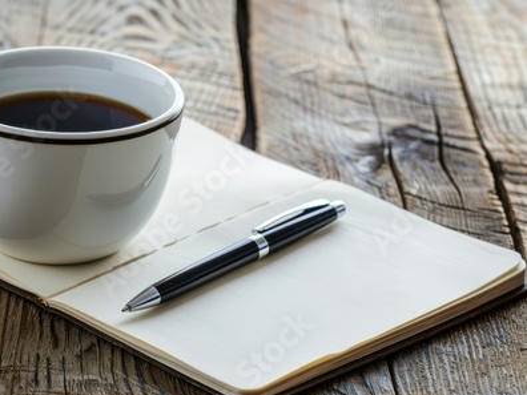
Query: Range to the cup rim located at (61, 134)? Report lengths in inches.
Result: 22.6 in or so.
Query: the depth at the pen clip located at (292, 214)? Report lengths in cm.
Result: It's about 64.8 cm away.
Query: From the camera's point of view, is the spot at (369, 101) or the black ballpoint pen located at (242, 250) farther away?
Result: That would be the spot at (369, 101).
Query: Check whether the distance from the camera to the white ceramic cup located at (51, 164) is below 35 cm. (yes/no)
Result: No
